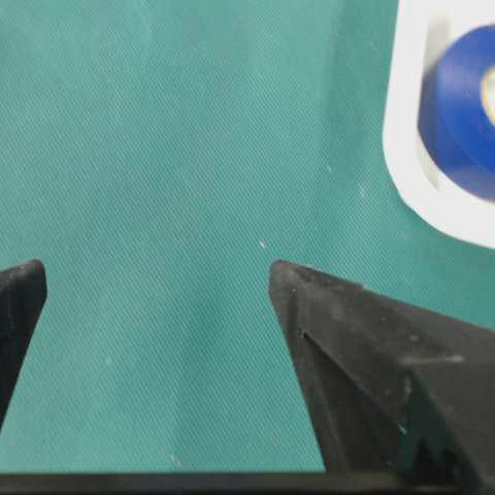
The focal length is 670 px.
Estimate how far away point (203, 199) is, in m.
0.261
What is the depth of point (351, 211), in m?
0.270
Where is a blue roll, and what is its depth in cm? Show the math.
Location: (464, 108)
Endpoints: (456, 39), (456, 183)
Span in pixels = 183 - 39 = 144 px
Physical span ≈ 5.9 cm
Distance from the camera = focal length × physical span / span in pixels = 670 × 5.9 / 144 = 27.5 cm
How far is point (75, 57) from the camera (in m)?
0.271
